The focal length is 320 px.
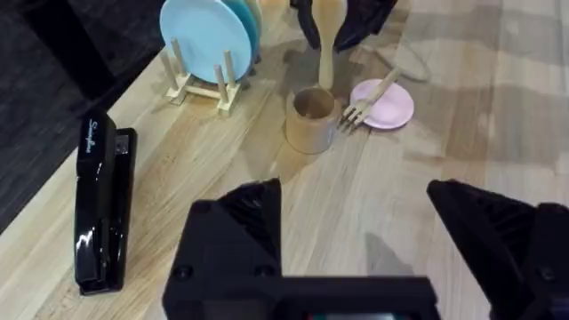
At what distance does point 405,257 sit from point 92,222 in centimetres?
29.5

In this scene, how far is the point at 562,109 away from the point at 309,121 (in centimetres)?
34.4

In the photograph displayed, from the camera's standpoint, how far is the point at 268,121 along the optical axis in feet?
1.327

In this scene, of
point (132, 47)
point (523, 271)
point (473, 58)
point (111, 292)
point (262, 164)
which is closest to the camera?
point (523, 271)

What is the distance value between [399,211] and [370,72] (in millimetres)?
204

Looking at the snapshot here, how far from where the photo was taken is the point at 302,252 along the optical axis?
1.058 ft

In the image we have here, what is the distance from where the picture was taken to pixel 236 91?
411 millimetres

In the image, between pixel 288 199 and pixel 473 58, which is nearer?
pixel 288 199

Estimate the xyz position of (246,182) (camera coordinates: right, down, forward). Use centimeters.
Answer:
(-3.9, 2.2, 36.0)

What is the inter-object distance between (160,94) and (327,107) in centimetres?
22.1

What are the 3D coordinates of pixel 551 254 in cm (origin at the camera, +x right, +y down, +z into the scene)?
(8.7, 2.9, 10.4)

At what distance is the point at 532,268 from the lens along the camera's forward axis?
0.100m

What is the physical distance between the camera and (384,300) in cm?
8.9

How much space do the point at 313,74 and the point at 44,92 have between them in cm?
150.9

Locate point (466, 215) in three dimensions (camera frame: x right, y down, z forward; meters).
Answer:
(0.079, 0.022, 0.138)

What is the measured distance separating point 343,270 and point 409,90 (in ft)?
0.847

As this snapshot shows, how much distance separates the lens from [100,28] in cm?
159.5

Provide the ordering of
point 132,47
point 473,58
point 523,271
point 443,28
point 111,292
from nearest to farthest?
1. point 523,271
2. point 111,292
3. point 473,58
4. point 443,28
5. point 132,47

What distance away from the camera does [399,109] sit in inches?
15.98

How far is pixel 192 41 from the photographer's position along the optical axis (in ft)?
1.253

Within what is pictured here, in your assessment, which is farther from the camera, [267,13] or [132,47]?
[132,47]

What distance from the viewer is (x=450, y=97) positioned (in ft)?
1.398

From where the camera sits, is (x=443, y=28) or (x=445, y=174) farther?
(x=443, y=28)
